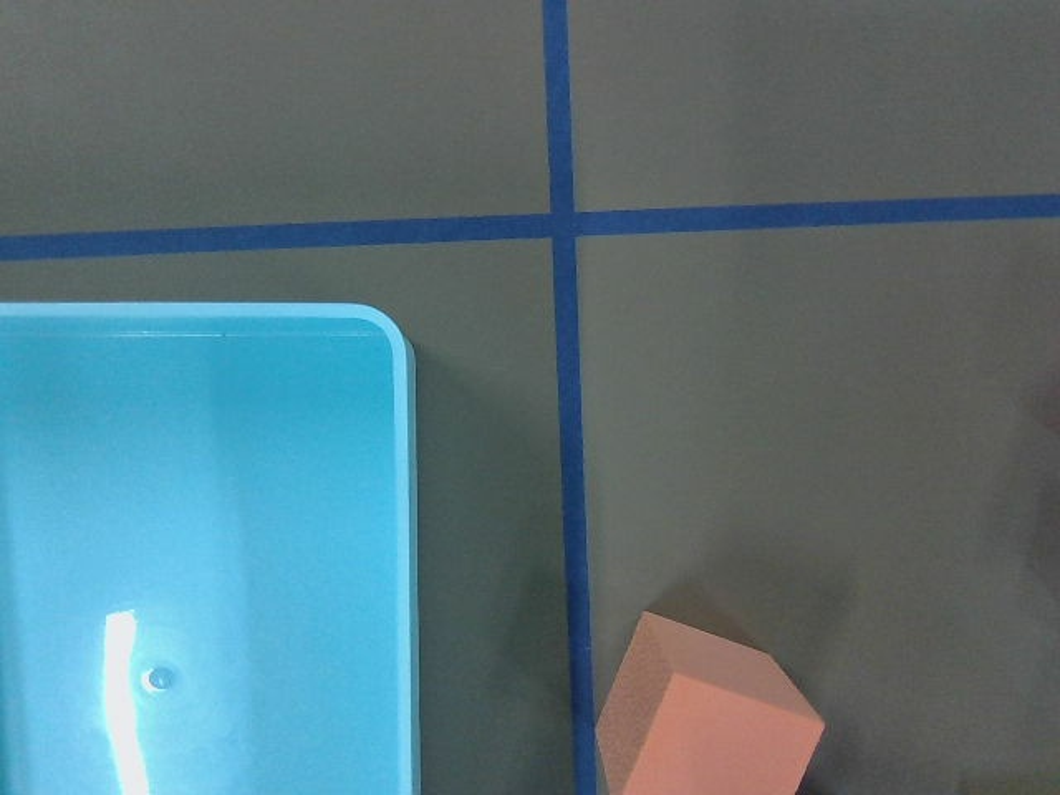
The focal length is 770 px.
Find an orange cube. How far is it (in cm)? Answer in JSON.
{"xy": [704, 721], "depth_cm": 28.4}
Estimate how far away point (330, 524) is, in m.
0.334
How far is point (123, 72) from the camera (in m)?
0.316
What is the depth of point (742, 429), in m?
0.339
